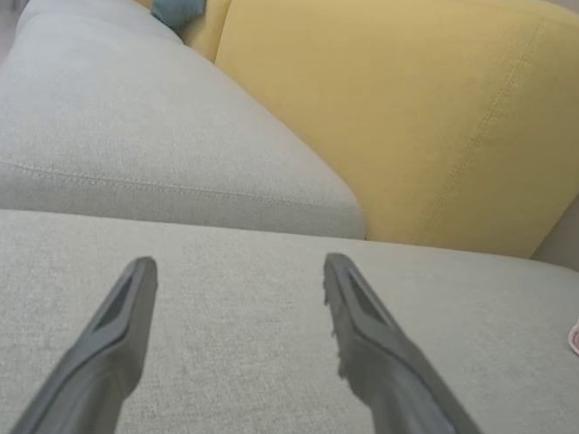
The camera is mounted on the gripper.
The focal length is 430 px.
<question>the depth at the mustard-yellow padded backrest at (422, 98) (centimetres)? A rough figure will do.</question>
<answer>68 cm.</answer>
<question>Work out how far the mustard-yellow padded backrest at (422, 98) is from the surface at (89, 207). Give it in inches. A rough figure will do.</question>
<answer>20 in.</answer>
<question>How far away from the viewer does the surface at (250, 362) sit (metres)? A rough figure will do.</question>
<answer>0.23 m.</answer>
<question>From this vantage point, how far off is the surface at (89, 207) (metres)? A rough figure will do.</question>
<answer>0.45 m.</answer>
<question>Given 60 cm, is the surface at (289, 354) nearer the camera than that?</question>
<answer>Yes.</answer>
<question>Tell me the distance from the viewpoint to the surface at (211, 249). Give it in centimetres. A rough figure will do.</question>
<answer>33 cm.</answer>
